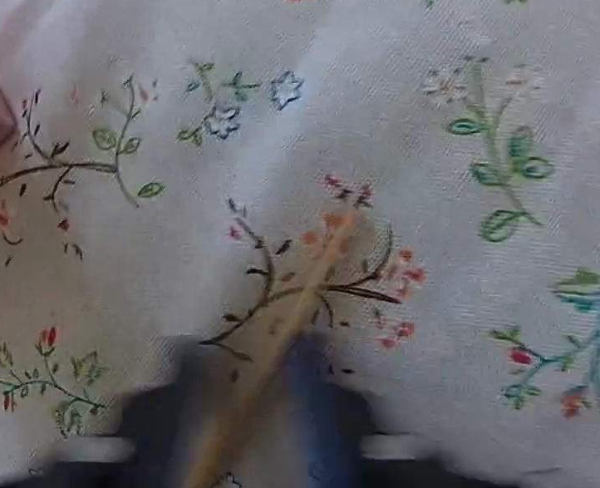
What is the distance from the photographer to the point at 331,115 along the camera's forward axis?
12.6 cm

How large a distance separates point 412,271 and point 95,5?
12.2cm

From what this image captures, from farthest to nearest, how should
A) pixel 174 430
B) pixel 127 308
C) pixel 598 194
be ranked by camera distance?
1. pixel 127 308
2. pixel 598 194
3. pixel 174 430

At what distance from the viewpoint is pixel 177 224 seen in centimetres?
13.1

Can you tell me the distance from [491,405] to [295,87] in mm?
94

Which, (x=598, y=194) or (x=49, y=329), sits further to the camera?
(x=49, y=329)

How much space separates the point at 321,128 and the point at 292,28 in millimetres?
29

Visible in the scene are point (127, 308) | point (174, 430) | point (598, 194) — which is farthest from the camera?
point (127, 308)

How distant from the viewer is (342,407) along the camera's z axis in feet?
0.306

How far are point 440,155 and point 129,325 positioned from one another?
3.65 inches

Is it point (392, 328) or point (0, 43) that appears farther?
point (0, 43)

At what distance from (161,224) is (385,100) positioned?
0.066 metres

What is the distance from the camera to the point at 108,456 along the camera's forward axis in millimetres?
78

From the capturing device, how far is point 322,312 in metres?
0.126

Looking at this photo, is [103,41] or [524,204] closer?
[524,204]

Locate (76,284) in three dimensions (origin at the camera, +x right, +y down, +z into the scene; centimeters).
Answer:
(-6.3, 1.2, 13.6)

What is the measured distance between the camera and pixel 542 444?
113 mm

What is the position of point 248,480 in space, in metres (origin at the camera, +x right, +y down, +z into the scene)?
(-0.013, 0.063, 0.126)

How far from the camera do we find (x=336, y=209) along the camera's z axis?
0.125 meters

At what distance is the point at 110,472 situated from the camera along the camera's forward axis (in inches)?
2.96

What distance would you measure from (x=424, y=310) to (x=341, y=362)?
24 mm

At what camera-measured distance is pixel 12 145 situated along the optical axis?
14.1 centimetres

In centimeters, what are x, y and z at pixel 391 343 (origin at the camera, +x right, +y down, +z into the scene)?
(2.3, 2.4, 12.2)
